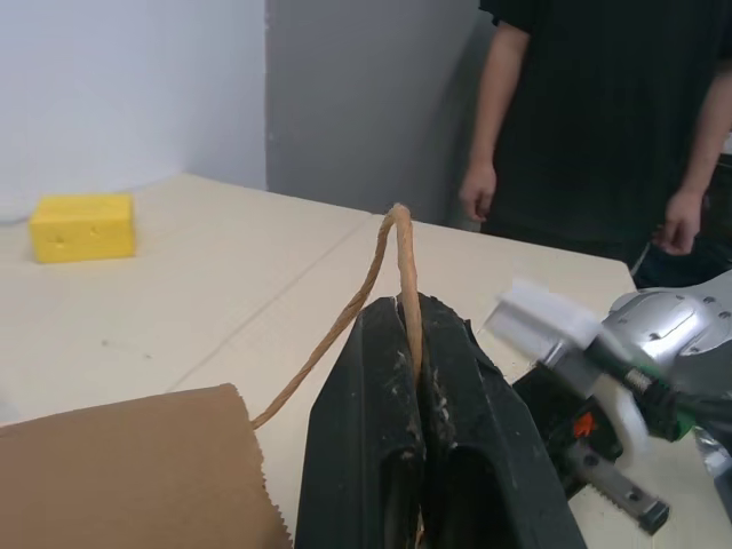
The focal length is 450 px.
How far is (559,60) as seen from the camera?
2.755 feet

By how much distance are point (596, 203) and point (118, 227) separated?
0.819 metres

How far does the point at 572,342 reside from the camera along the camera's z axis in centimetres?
18.0

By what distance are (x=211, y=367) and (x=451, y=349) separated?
0.345 meters

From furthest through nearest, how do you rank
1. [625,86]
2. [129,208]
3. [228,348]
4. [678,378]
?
[625,86], [129,208], [228,348], [678,378]

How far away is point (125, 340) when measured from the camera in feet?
1.315

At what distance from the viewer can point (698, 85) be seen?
845mm

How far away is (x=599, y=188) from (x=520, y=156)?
163mm

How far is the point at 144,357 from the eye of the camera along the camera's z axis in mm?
382

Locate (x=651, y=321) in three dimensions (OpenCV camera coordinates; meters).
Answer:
(0.138, 0.023, 0.221)

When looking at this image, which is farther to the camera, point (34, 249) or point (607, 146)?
point (607, 146)

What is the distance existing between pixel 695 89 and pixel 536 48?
308 mm

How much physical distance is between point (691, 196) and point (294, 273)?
815mm

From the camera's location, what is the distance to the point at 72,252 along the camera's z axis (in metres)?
0.531

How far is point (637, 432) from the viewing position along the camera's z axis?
197mm

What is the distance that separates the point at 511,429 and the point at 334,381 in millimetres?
26

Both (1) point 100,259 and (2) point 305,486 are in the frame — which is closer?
(2) point 305,486

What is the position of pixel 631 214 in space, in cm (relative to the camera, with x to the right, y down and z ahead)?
(51.5, -11.9, 88.5)

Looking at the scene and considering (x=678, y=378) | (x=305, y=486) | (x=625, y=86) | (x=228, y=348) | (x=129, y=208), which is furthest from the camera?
(x=625, y=86)

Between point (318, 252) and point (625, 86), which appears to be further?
point (625, 86)

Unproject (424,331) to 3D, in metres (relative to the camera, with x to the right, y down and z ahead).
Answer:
(0.009, 0.009, 0.075)

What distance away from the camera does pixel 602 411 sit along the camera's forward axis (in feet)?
0.649

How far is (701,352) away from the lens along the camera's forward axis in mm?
206
